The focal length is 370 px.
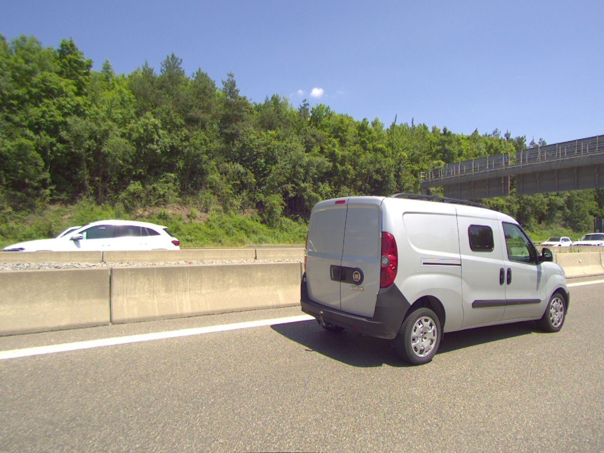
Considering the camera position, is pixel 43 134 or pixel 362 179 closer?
pixel 43 134

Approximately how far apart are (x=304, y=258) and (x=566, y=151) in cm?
3649

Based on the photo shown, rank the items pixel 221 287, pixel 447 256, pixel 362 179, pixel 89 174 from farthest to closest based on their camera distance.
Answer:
pixel 362 179
pixel 89 174
pixel 221 287
pixel 447 256

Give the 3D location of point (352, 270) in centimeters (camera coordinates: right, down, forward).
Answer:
(52, 44, 388)

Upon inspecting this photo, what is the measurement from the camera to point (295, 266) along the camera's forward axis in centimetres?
451

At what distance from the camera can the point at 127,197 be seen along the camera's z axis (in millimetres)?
32525

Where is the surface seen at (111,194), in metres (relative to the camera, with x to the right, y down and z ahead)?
(-17.77, -2.86, 33.76)

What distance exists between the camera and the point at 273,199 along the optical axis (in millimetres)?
37286

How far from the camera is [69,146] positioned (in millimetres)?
30511

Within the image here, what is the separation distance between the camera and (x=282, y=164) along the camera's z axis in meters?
39.6

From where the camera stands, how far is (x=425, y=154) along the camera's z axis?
57.5m

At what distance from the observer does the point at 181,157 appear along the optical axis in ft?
121

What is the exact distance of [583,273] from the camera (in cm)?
1377

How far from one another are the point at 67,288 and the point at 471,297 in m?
5.58

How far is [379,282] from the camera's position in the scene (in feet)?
12.8

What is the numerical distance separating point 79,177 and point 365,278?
37.5 meters

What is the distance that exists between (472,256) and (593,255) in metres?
13.9

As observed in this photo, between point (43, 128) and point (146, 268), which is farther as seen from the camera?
point (43, 128)

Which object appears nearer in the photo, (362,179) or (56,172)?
(56,172)

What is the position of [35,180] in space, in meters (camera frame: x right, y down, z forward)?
(-21.46, -3.57, 28.97)

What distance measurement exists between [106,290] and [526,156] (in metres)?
38.5

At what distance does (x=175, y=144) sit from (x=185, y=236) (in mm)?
27643

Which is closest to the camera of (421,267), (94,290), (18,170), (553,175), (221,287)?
(421,267)
